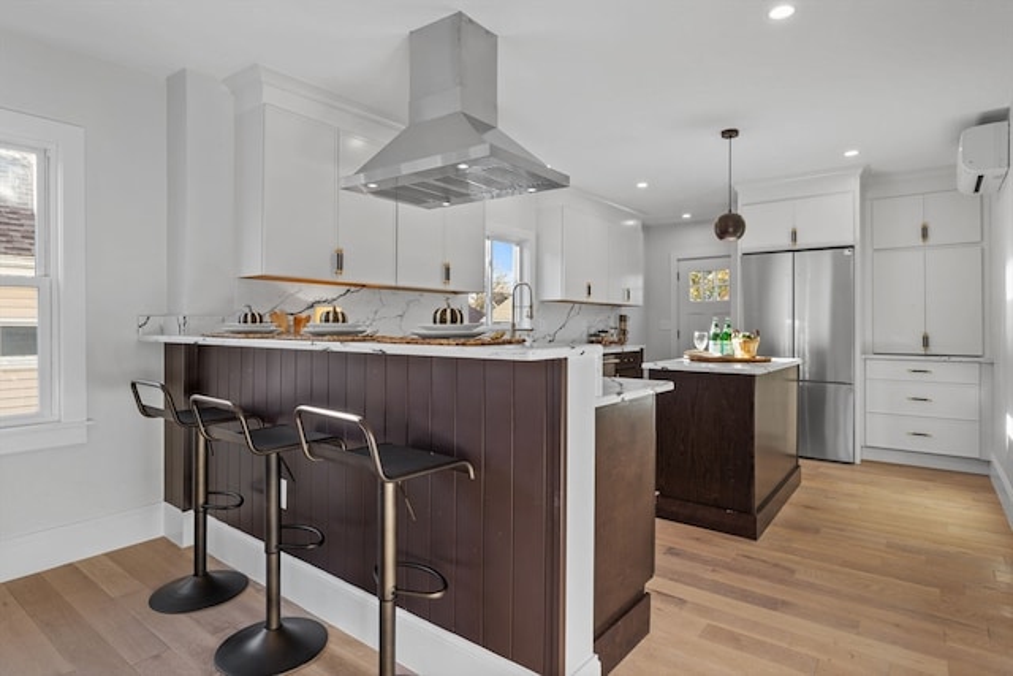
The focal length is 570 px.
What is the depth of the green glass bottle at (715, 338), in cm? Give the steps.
Edges: (714, 317), (715, 355)
Actual size ≈ 25.4 cm
Apparent size = √((715 − 714)² + (355 − 317)²) = 38 px
Depth = focal length × actual size / apparent size = 570 × 25.4 / 38 = 381.0 cm
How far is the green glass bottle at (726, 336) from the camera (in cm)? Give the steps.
Edges: (726, 317), (727, 355)
Actual size ≈ 25.6 cm
Apparent size = √((727 − 726)² + (355 − 317)²) = 38 px
Depth = focal length × actual size / apparent size = 570 × 25.6 / 38 = 384.0 cm
